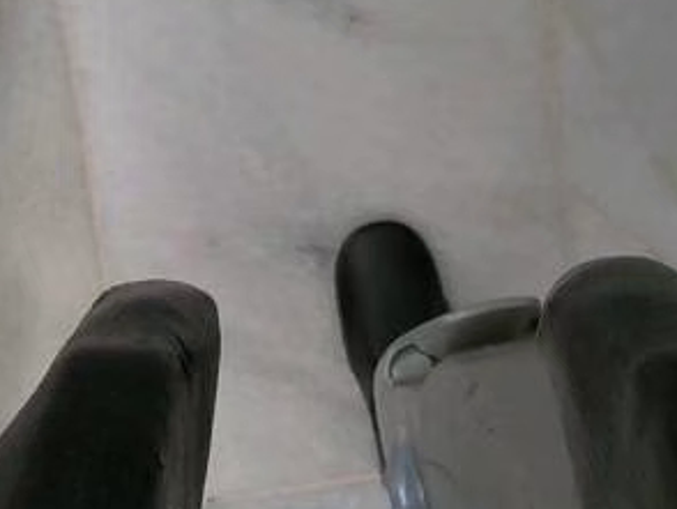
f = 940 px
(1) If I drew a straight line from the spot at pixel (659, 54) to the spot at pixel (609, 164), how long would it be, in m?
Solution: 0.079
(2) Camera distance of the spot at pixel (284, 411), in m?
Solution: 0.634
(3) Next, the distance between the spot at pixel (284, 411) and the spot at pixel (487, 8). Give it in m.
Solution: 0.301
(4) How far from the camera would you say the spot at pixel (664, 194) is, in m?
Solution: 0.621
